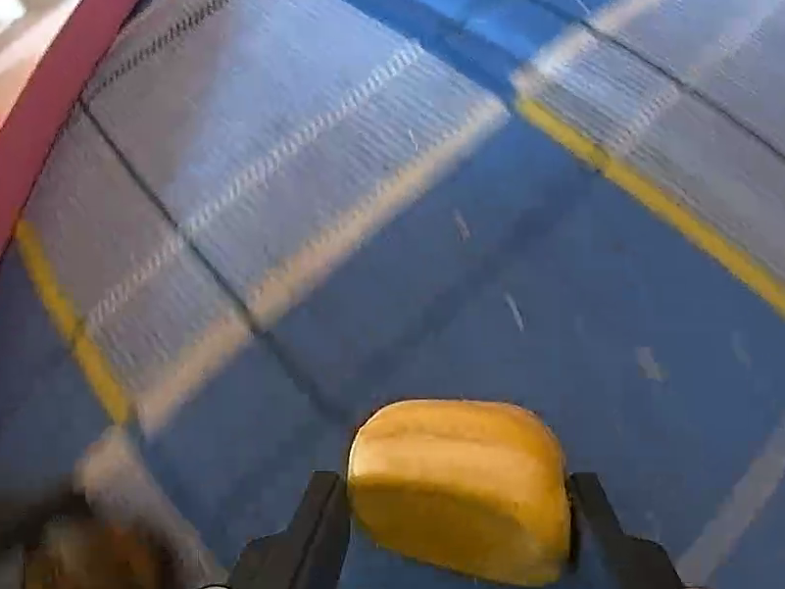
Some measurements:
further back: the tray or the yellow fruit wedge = The tray
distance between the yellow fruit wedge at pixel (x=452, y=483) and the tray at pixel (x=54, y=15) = 323 mm
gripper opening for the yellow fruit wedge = 40 mm
